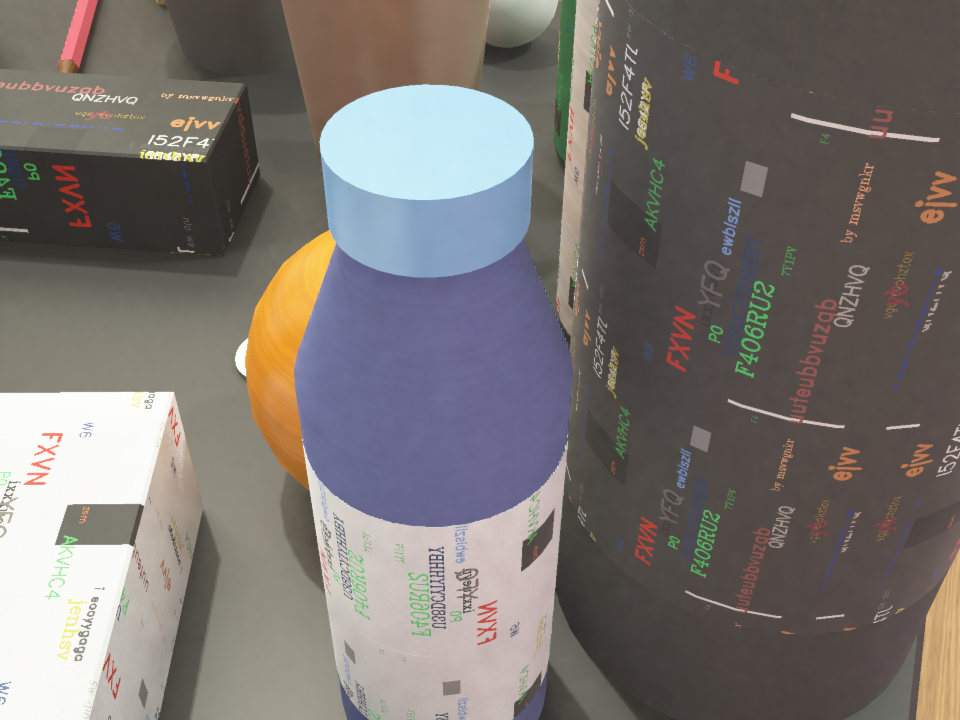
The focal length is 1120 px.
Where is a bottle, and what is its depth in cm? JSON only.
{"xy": [434, 411], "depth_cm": 16.6}
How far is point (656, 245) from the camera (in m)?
0.175
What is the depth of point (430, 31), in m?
0.329
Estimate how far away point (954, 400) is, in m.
0.176
